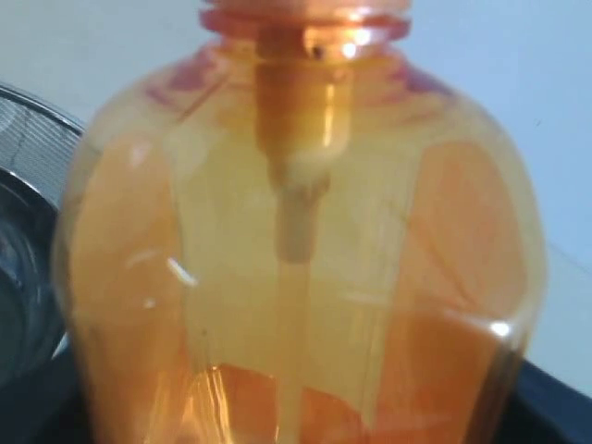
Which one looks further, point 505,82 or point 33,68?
point 505,82

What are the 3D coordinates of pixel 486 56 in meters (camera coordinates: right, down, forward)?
(0.186, -0.141, 0.447)

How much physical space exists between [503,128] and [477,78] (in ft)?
0.191

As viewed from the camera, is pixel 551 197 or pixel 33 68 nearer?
pixel 33 68

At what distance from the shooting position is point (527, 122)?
457 mm

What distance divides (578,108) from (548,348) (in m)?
0.221

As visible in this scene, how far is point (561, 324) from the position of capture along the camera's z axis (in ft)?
1.393

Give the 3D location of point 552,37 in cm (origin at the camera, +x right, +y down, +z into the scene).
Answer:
(23.2, -14.8, 41.3)

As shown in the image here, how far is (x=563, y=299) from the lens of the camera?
1.492 feet

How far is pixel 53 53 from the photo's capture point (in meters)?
0.391

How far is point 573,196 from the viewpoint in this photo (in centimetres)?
46.9

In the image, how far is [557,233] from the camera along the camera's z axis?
49.5 cm

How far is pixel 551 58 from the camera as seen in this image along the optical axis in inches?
16.59

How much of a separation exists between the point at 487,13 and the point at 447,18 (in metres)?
0.036

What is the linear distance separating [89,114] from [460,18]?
1.139 feet

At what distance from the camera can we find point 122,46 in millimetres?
442

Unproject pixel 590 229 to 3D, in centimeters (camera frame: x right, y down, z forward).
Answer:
(30.6, 2.9, 47.7)

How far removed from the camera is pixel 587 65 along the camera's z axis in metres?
0.410

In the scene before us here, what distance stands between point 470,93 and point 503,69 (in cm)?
3.8

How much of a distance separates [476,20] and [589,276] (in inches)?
11.82
